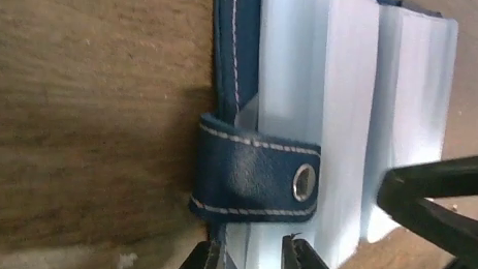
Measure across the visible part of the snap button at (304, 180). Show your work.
True span ≈ 1.0 cm
Opposite edges: (301, 201), (307, 163)
Span in pixels = √((307 - 301)² + (201 - 163)²) = 38 px
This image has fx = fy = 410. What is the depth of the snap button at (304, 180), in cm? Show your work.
Depth = focal length · true span / span in pixels = 410 · 1.0 / 38 = 10.8 cm
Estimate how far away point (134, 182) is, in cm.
9.0
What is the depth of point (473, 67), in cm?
30.4
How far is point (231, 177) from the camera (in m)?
0.09
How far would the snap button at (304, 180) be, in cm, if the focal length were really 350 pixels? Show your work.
Depth = focal length · true span / span in pixels = 350 · 1.0 / 38 = 9.2 cm
